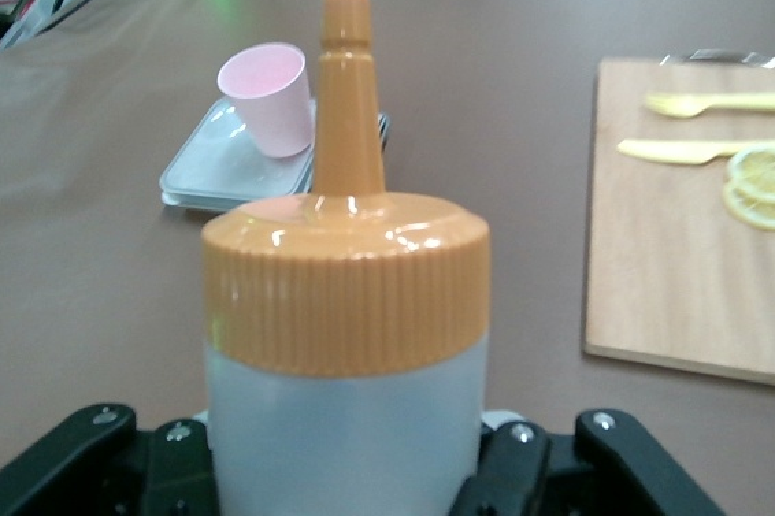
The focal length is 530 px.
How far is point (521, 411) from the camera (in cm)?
35.6
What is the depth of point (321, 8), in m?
0.761
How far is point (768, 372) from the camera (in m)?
0.335
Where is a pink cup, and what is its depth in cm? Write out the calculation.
Location: (263, 81)
Endpoints: (257, 46), (273, 157)
Size in the image = √((273 - 257)² + (157 - 46)²) = 112 px
Physical size ≈ 10.2 cm
Distance = focal length · physical size / size in the image = 530 · 10.2 / 112 = 48.3 cm
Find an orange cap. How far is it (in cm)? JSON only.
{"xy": [345, 279], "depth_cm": 7.3}
